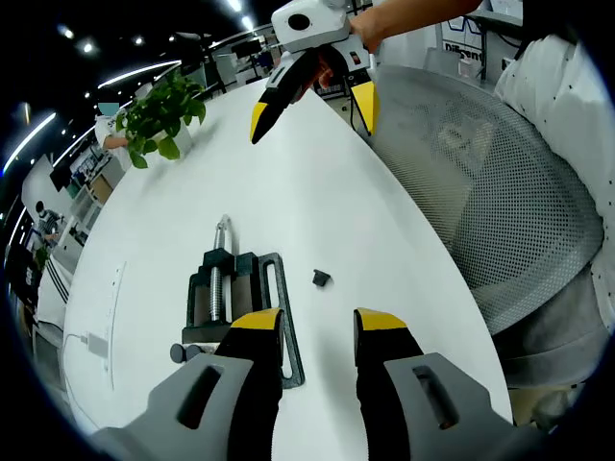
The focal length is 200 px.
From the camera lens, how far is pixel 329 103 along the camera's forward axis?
2498 millimetres

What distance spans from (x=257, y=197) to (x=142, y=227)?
0.336 meters

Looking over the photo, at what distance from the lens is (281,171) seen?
35.5 cm

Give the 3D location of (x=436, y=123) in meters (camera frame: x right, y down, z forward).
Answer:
(0.174, -0.144, 0.227)

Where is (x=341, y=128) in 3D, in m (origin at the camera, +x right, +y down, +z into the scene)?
(0.060, -0.220, 0.427)

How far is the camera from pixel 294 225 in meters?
0.267

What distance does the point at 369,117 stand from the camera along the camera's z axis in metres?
0.147

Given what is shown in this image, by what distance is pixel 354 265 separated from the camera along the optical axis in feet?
0.700

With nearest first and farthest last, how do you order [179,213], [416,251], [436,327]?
[436,327]
[416,251]
[179,213]

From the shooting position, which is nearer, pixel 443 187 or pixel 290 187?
pixel 443 187

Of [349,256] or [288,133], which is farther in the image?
[288,133]

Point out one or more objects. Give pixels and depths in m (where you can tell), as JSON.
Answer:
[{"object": "vise", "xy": [231, 298], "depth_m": 0.188}, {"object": "stopper", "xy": [320, 278], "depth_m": 0.201}, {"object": "grey mesh chair", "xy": [480, 192]}]

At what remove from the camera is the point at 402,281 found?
18.9cm

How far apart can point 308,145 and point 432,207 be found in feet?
0.888

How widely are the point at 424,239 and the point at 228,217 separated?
28.2 cm

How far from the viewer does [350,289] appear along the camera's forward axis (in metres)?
0.197

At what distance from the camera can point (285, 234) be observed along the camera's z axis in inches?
10.24

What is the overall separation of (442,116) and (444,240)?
0.174m
